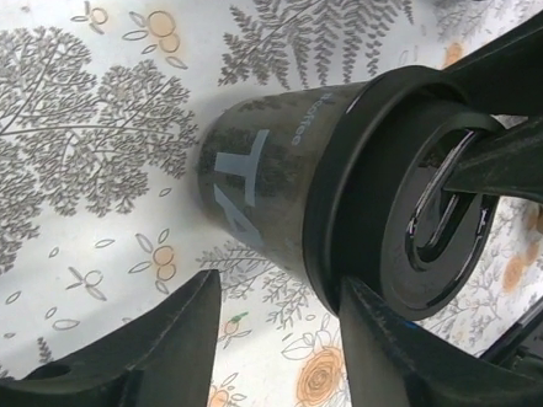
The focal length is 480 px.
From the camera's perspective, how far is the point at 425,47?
303mm

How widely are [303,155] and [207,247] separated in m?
0.095

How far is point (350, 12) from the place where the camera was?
258mm

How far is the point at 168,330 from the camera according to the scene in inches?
3.74

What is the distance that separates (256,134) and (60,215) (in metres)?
0.080

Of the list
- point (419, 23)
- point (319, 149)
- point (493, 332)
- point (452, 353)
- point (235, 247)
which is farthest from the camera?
point (493, 332)

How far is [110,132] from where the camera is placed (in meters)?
0.190

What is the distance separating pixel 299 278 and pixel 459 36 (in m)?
0.244

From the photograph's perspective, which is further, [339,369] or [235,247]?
[339,369]

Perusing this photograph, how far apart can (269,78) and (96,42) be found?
8.2 cm

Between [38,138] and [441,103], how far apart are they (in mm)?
137

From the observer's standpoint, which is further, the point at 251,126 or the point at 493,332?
the point at 493,332

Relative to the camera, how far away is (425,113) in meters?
0.140

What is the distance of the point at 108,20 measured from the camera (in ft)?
0.597

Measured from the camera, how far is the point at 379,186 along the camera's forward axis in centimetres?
13.4

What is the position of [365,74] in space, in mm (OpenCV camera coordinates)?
(53, -73, 274)

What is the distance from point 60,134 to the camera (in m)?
0.179

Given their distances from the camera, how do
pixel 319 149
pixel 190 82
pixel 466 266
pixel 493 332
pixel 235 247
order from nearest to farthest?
pixel 319 149
pixel 466 266
pixel 190 82
pixel 235 247
pixel 493 332

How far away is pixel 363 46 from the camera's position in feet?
0.881

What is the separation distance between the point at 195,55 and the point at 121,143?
49 millimetres

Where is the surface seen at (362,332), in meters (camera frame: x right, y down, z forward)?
(0.020, 0.029, 0.106)

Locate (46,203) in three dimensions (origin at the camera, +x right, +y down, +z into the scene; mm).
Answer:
(-83, 0, 179)
